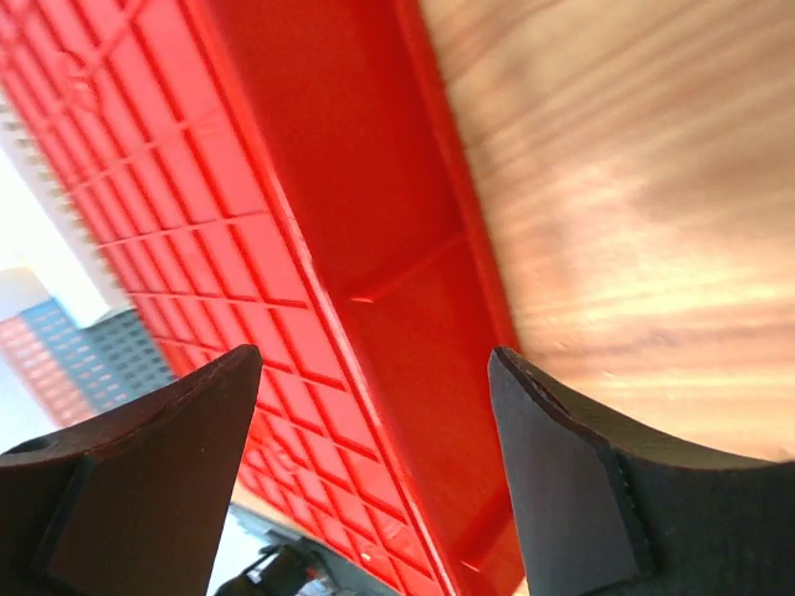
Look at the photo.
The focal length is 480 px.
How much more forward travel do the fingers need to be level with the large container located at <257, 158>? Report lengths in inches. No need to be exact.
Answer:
2
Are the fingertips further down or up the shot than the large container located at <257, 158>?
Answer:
down
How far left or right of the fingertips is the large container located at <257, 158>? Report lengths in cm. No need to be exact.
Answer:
left 4
